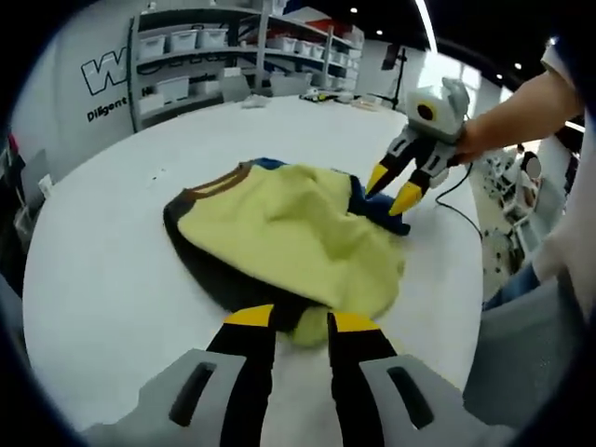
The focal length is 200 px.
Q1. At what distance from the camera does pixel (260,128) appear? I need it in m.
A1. 0.55 m

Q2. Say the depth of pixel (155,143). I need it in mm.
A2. 458 mm

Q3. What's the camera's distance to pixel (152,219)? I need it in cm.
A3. 24 cm

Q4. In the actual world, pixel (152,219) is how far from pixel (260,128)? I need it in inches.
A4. 17 in

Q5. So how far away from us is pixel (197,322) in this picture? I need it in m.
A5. 0.15 m

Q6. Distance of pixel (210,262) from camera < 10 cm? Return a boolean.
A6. False

